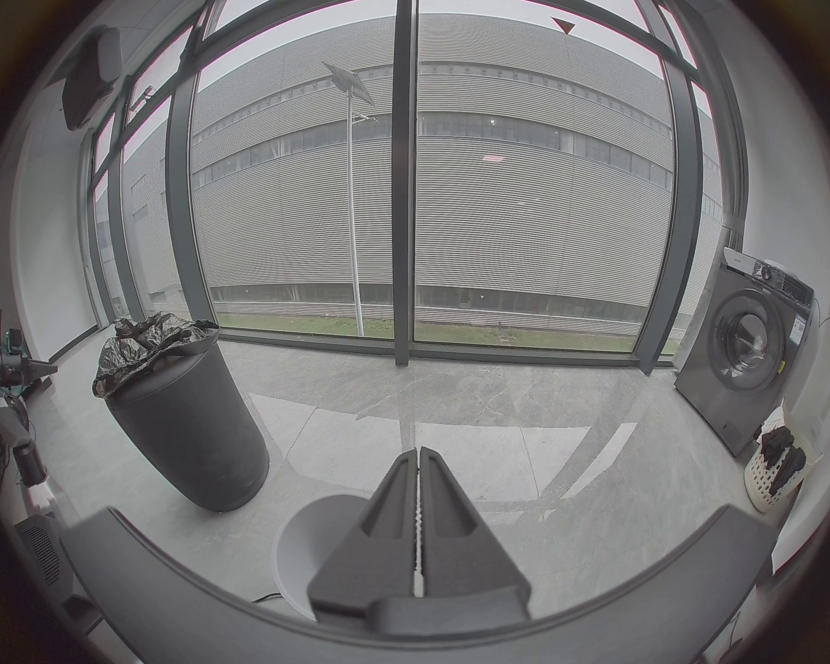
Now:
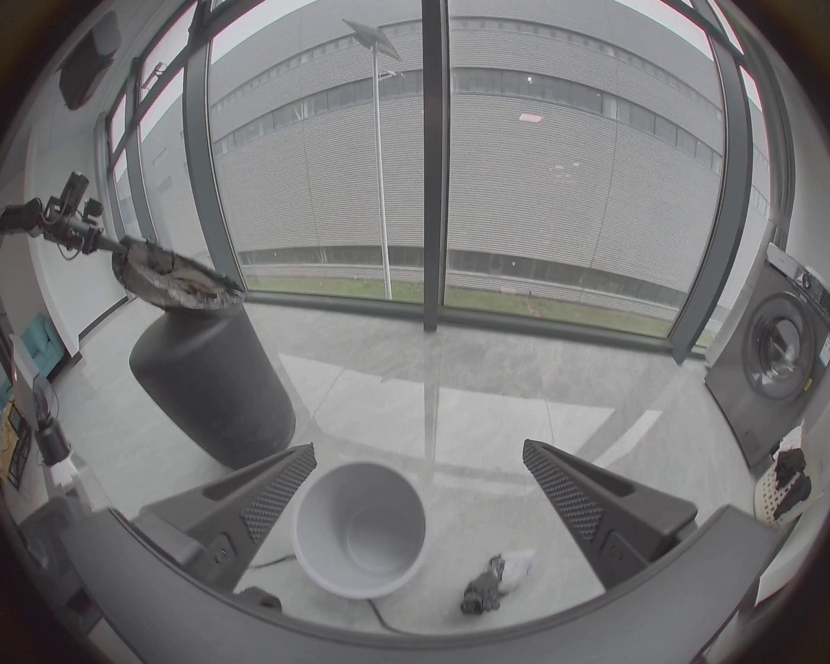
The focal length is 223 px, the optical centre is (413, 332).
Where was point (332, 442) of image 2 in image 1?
[306, 480]
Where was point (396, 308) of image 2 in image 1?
[367, 345]
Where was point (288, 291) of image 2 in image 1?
[261, 327]
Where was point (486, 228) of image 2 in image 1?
[451, 264]
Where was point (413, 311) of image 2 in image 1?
[384, 346]
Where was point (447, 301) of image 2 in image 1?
[418, 335]
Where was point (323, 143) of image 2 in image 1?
[298, 183]
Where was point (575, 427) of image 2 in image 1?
[551, 447]
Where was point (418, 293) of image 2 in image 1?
[389, 329]
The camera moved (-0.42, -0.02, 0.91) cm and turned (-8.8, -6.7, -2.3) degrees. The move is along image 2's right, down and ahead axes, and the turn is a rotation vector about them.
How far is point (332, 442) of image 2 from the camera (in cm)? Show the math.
Match in image 1: (306, 480)
Lens distortion: too large to triangulate
Depth by eye ≈ 26.4 cm
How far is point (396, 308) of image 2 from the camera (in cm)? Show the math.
Match in image 1: (367, 345)
Lens distortion: small
With the camera's turn undone = (367, 345) rotated by (8.8, 6.7, 2.3) degrees = (394, 309)
Disparity in x = 394 − 396 = -2 px, too small to triangulate
Depth by eye ≈ 49.4 cm
